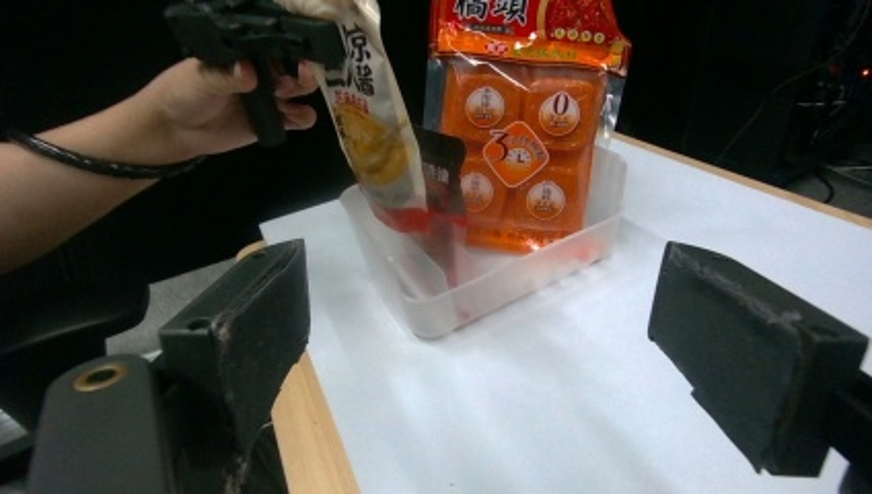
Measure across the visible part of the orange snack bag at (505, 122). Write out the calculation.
True size ≈ 17.1 cm
Edges: (427, 117), (609, 129)
Size in pixels = √((609 - 427)² + (129 - 117)²) = 182 px
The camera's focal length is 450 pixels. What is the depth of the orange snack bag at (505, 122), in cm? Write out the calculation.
Distance = focal length · true size / size in pixels = 450 · 17.1 / 182 = 42.3 cm
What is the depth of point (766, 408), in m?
0.06
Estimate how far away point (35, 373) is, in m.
0.39
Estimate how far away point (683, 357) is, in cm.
8.0
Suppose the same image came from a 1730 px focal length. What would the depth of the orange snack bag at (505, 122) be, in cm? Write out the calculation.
Distance = focal length · true size / size in pixels = 1730 · 17.1 / 182 = 162.5 cm
